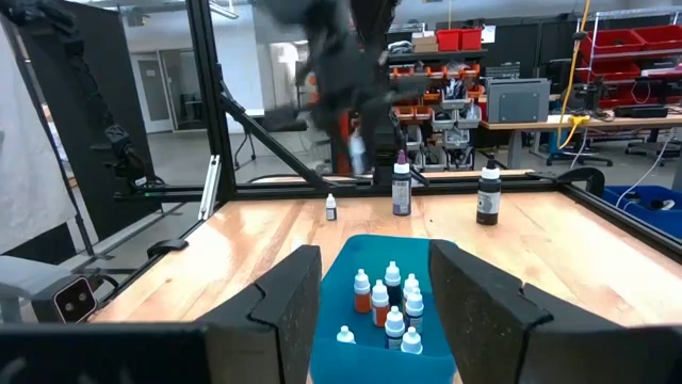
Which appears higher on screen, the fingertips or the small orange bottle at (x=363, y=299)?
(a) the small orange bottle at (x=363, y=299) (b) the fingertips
(b)

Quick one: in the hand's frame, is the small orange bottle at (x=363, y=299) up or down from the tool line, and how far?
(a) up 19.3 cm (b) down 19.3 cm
(b)

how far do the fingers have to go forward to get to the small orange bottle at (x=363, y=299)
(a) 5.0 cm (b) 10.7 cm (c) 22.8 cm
(c)

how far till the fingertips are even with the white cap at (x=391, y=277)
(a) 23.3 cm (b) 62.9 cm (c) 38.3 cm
(a)

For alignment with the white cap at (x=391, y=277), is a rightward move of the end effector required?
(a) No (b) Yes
(b)

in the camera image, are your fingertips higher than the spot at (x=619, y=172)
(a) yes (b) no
(b)

